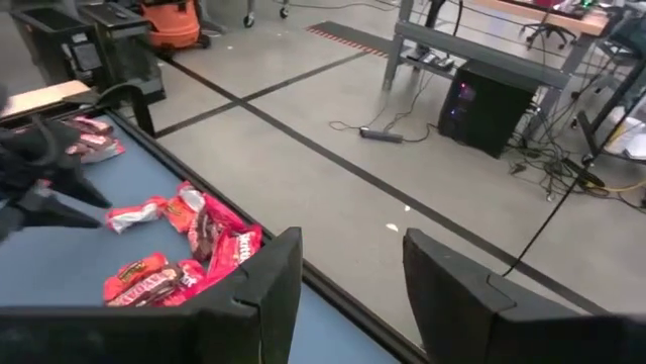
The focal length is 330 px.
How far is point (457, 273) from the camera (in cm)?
7.3
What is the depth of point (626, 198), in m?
2.023
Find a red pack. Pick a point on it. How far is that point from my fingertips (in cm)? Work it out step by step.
Where the fingertips would meet: pixel (356, 239), depth ~ 10.9 cm
Red pack: pixel (236, 246), depth ~ 44.0 cm
Ahead = object depth - fingertip depth = 44.0 - 10.9 = 33.1 cm
Right of the fingertips ~ -13.0 cm
Down from the fingertips ~ 6.5 cm
Straight-line distance = sqrt(ahead**2 + right**2 + down**2) = sqrt(33.1**2 + (-13.0)**2 + 6.5**2) = 36.2 cm
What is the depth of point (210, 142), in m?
2.020
